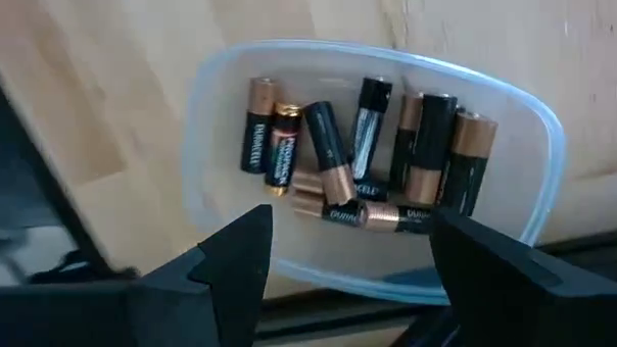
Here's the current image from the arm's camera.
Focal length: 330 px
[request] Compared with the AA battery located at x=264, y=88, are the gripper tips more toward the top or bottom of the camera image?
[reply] Bottom.
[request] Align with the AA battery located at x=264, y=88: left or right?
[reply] Left.
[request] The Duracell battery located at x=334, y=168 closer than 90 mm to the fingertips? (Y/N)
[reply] Y.
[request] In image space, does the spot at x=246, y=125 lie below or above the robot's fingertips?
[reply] Above.
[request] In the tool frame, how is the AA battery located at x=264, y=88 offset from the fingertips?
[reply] Left: 42 mm, then up: 33 mm, then forward: 69 mm.
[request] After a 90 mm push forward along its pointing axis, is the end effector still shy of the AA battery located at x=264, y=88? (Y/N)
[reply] N.
